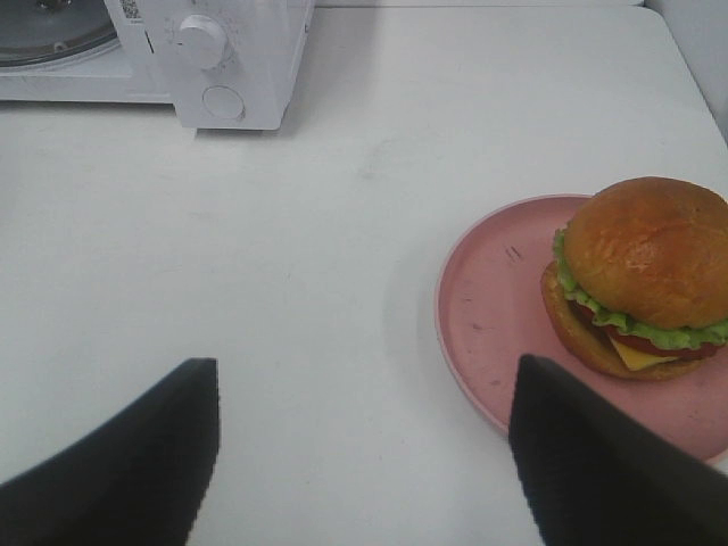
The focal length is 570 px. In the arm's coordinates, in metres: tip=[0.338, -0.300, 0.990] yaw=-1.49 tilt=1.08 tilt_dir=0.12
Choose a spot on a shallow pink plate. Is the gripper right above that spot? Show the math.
Shallow pink plate: pixel (488, 307)
Spot straight below the gripper: below the image
Error right in the image ≈ 0.079 m
Error up in the image ≈ 0.170 m
Image right, in the arm's axes = (cos(yaw), sin(yaw)) = (cos(-1.49), sin(-1.49)) = (0.081, -0.997)
Image up, in the arm's axes = (-sin(yaw), cos(yaw)) = (0.997, 0.081)
Move = error right × image right + error up × image up = 0.079 × (0.081, -0.997) + 0.170 × (0.997, 0.081) = (0.176, -0.065) m
Goal = tip + move = (0.338, -0.300) + (0.176, -0.065) = (0.514, -0.365) m
Distance to move = √(0.176² + (-0.065)²) = 0.188 m
Lined up (within 0.02 m)? 0.188 ≥ 0.02, so no
